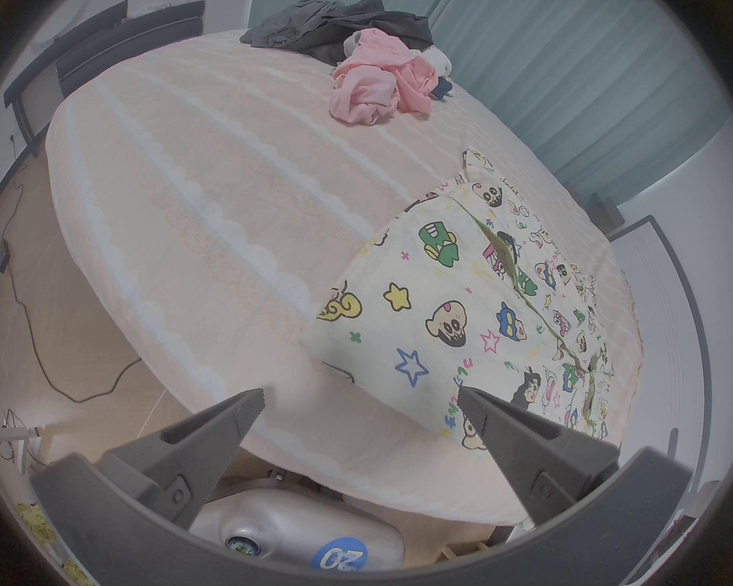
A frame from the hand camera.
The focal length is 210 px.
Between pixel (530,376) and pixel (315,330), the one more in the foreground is pixel (315,330).
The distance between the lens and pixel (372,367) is 5.1 inches.
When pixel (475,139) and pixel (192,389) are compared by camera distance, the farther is pixel (475,139).
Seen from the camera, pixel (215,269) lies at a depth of 4.4 inches.
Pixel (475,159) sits 11.5 inches from the camera.
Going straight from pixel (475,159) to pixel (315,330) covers 14.7 inches.
